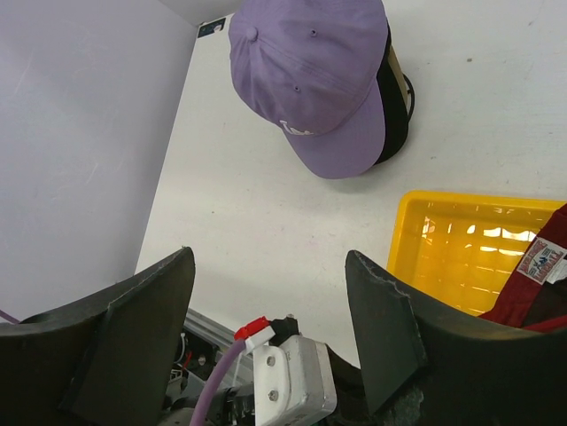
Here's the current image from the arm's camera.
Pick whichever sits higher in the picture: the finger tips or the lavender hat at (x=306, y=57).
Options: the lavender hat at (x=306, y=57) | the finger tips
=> the lavender hat at (x=306, y=57)
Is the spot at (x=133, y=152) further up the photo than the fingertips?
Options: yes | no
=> yes
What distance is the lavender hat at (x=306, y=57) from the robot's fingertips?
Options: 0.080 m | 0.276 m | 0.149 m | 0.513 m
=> 0.276 m
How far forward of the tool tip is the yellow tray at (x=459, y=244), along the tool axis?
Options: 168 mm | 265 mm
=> 168 mm
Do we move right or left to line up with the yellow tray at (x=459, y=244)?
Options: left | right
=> right
